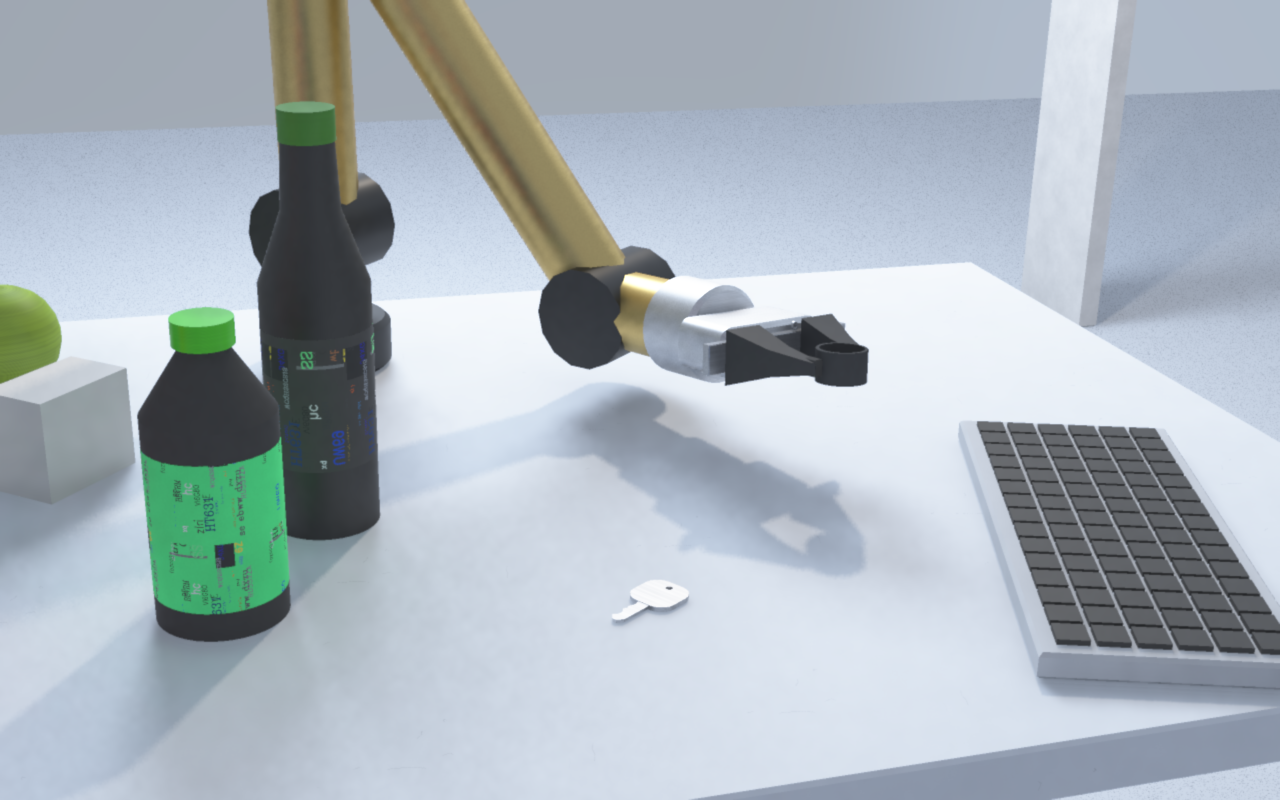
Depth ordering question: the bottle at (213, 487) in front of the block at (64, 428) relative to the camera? yes
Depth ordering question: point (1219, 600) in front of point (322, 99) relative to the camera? yes
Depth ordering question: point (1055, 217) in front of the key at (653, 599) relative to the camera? no
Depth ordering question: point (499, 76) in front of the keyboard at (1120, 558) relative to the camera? no
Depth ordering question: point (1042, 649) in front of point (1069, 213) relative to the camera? yes
